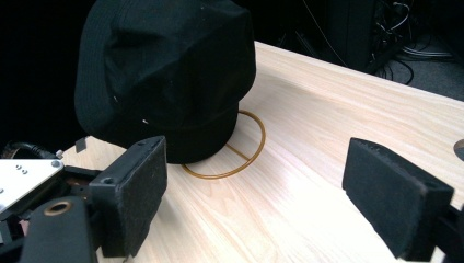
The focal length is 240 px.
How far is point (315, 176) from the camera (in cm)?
32.2
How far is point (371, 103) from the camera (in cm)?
38.5
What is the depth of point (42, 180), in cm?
23.1
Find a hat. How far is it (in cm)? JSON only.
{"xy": [166, 69], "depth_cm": 22.7}
